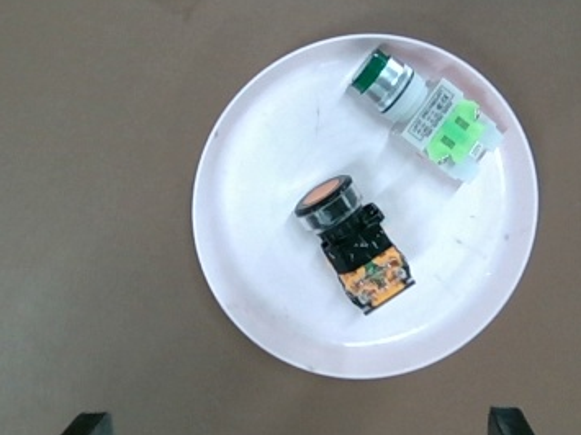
<question>Can you tell how far the green-and-white component seen at [424, 108] is from the camera? A rough figure will do.</question>
<answer>From the lens, the green-and-white component seen at [424, 108] is about 31 cm away.</answer>
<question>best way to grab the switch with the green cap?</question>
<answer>Grip across its body, gently.</answer>
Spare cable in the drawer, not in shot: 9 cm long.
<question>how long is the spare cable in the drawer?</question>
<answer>The spare cable is 9 cm long.</answer>
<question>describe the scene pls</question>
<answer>A round white plate sits on a plain brown surface with two push-button switches lying on it. Dark gripper tips poke in at the two bottom corners.</answer>
<question>For this image, determine the depth of the small white plate seen at [256, 216]. A rough figure will do.</question>
<answer>The camera is separated from the small white plate seen at [256, 216] by 34 cm.</answer>
<question>What's the depth to the orange switch seen at [355, 246]? A rough figure will do.</question>
<answer>Measured from the camera, the orange switch seen at [355, 246] is 32 cm away.</answer>
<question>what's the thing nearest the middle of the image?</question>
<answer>It's a push-button switch with a black body and an orange contact block.</answer>
<question>What distance is the spot at pixel [208, 2] from the camera at? A rough figure will do.</question>
<answer>From the viewpoint of this photo, the spot at pixel [208, 2] is 32 cm away.</answer>
